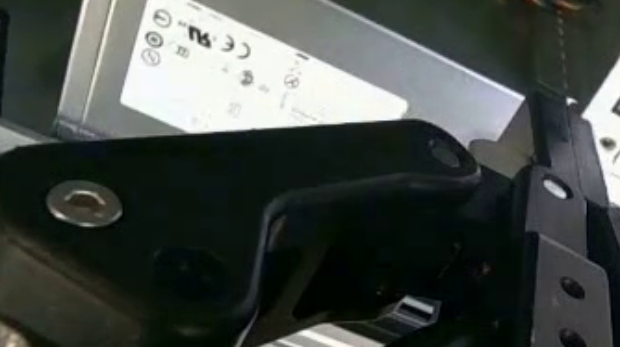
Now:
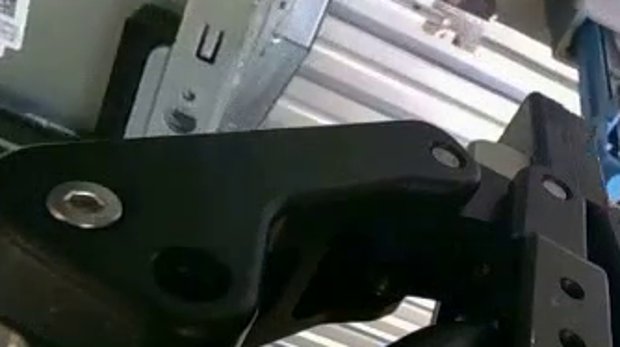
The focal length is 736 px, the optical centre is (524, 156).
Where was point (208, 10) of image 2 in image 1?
hidden
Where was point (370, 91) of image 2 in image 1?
hidden
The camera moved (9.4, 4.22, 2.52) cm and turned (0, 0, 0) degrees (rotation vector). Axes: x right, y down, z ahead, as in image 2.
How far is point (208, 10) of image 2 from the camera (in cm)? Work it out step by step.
In image 1: hidden, so can't triangulate
Depth ≈ 18.9 cm
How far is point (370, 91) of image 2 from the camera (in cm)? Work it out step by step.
In image 1: hidden, so can't triangulate
Depth ≈ 38.9 cm
